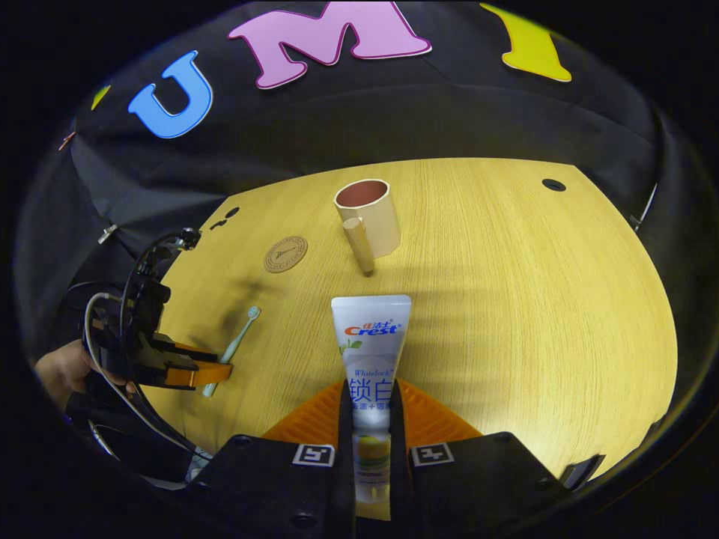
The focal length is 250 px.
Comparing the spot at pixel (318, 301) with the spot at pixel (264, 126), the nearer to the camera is the spot at pixel (318, 301).
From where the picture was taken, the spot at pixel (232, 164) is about 59.6cm away.
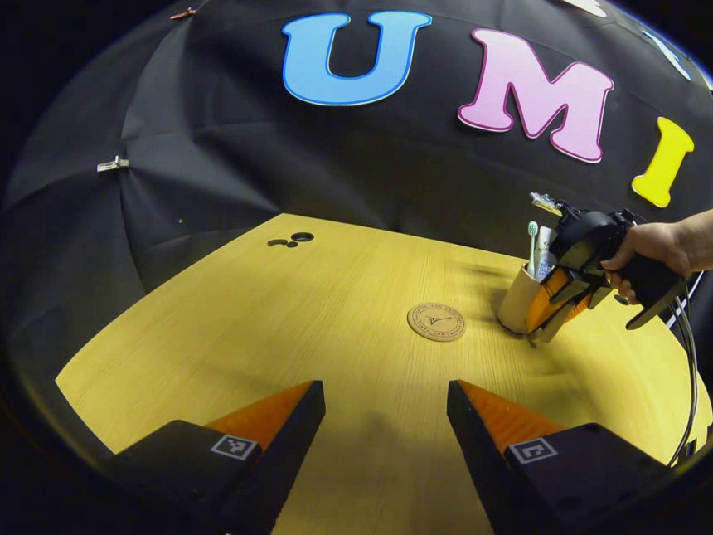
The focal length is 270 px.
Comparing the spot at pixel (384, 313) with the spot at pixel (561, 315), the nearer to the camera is the spot at pixel (561, 315).
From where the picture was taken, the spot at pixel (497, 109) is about 39.7cm away.
